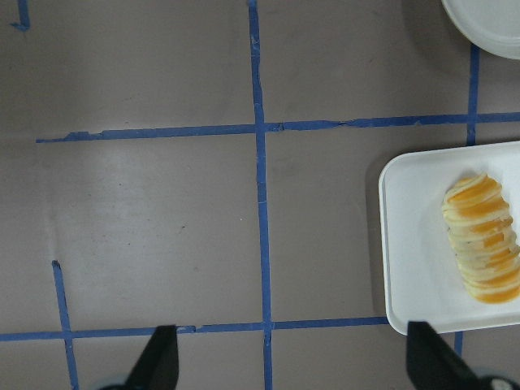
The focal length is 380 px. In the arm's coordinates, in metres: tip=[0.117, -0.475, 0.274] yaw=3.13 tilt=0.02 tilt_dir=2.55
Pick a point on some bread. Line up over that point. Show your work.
Bread: pixel (475, 210)
Spot straight below the gripper: (270, 218)
Gap right in the image: about 0.216 m
Gap up in the image: about 0.010 m
Image right, in the arm's axes = (cos(yaw), sin(yaw)) = (cos(3.13), sin(3.13)) = (-1.000, 0.012)
Image up, in the arm's axes = (-sin(yaw), cos(yaw)) = (-0.012, -1.000)
Move = gap right * image right + gap up * image up = 0.216 * (-1.000, 0.012) + 0.010 * (-0.012, -1.000) = (-0.216, -0.007) m
Target = tip + move = (0.117, -0.475) + (-0.216, -0.007) = (-0.099, -0.482) m
Distance to move = sqrt((-0.216)^2 + (-0.007)^2) = 0.216 m
Lined up before the move (within 0.02 m)? 0.216 >= 0.02, so no
